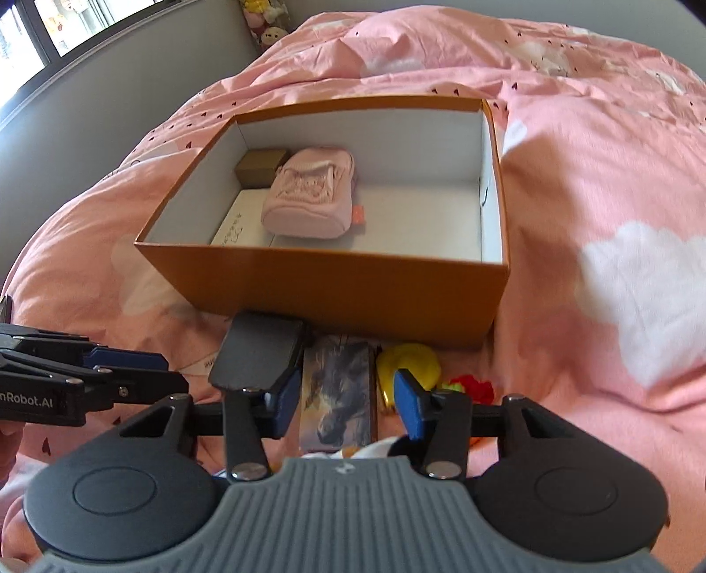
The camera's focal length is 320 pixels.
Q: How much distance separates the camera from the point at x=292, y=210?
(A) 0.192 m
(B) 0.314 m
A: B
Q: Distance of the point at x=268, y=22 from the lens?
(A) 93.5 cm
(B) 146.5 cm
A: B
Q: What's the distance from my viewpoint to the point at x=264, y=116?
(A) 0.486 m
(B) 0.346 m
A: B
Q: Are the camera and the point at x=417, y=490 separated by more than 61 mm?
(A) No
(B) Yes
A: A
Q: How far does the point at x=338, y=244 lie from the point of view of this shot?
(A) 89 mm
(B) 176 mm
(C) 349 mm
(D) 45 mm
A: C
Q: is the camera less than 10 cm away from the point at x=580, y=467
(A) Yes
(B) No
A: A
